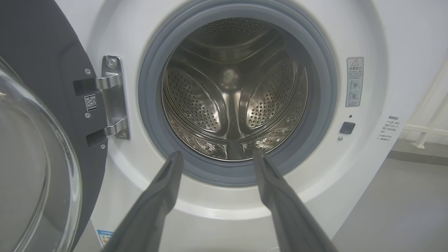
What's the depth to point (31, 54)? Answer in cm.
Around 16.6 cm.
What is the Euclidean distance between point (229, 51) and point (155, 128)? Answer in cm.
I get 36.1 cm.
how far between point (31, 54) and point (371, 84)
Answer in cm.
Around 44.1 cm, point to point.
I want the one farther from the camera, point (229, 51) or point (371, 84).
Looks like point (229, 51).
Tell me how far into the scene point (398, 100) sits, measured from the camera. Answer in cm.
28.8 cm or so.
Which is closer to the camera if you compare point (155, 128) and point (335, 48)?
Point (335, 48) is closer.
